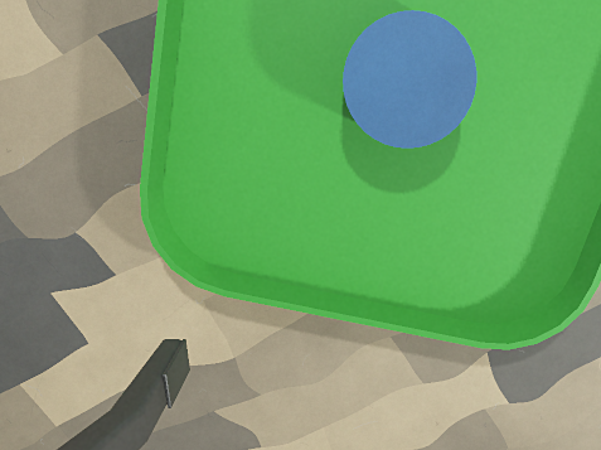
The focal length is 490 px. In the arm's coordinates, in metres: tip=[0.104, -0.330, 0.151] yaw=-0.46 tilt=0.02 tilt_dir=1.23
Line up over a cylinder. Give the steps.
Cylinder: at (410, 78)
Spot straight below the gripper: (374, 195)
Gap right in the picture ≈ 0.015 m
Gap up in the picture ≈ 0.062 m
Picture right, in the arm's axes = (cos(yaw), sin(yaw)) = (cos(-0.46), sin(-0.46)) = (0.896, -0.444)
Picture up, in the arm's axes = (-sin(yaw), cos(yaw)) = (0.444, 0.896)
Move = gap right × picture right + gap up × picture up = 0.015 × (0.896, -0.444) + 0.062 × (0.444, 0.896) = (0.041, 0.049) m
Goal = tip + move = (0.104, -0.330) + (0.041, 0.049) = (0.145, -0.281) m
Length of the move = √(0.041² + 0.049²) = 0.064 m
Lined up to begin with (within 0.02 m)? 0.064 ≥ 0.02, so no
